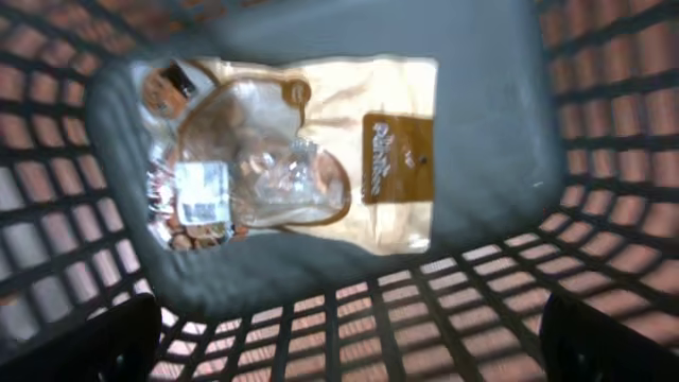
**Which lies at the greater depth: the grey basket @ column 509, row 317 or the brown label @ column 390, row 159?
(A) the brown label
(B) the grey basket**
(A)

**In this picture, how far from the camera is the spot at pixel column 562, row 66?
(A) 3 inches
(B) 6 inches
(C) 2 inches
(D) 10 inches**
(D)

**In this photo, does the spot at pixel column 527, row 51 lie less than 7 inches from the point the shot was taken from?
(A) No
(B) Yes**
(A)

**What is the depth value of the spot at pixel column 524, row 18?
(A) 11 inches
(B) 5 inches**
(A)

